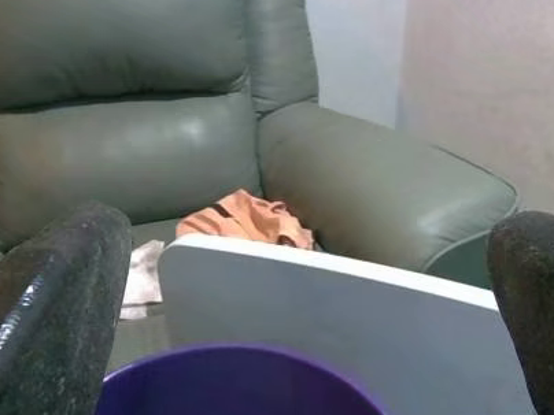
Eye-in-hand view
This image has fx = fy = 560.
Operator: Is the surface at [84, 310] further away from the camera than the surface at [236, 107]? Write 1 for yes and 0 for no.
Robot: 0
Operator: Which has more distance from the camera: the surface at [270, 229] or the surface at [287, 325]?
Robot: the surface at [270, 229]
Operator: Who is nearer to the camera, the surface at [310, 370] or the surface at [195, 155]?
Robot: the surface at [310, 370]
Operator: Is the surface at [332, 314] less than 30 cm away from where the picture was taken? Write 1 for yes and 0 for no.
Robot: 0
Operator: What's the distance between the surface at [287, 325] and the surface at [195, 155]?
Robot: 58.9 cm
